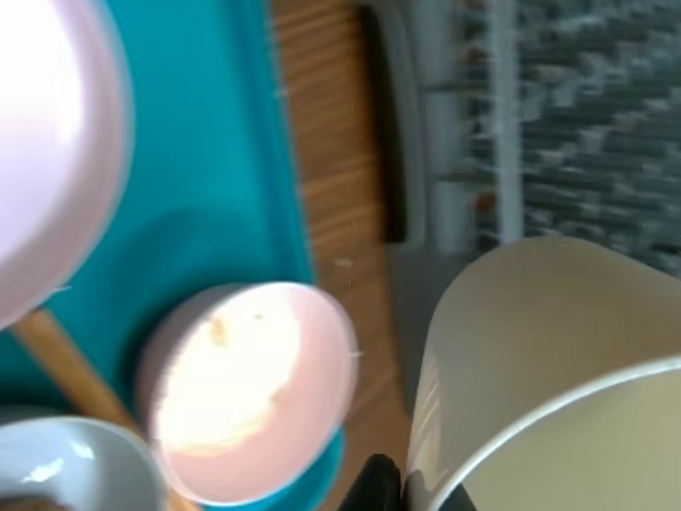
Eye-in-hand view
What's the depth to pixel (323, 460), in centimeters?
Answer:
About 40.6 centimeters
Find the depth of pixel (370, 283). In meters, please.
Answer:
About 0.416 meters
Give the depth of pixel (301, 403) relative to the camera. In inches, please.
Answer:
About 14.4 inches
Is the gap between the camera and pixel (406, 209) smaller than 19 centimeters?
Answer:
No
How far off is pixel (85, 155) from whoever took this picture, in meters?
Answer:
About 0.266 meters
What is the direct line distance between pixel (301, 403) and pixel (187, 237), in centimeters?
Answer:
About 12.2 centimeters
